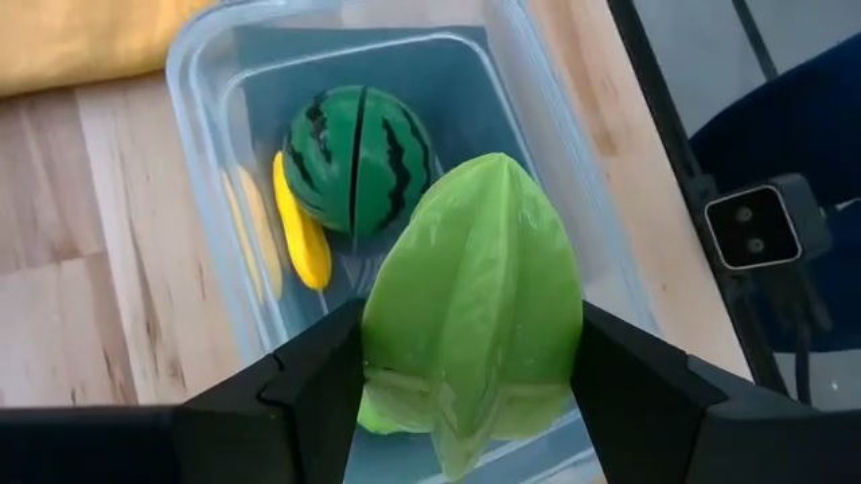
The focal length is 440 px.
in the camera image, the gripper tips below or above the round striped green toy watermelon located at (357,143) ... below
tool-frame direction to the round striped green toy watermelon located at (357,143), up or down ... up
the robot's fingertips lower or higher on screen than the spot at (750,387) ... higher
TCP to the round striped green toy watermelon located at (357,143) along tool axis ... 0.065 metres
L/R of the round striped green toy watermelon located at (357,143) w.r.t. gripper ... left
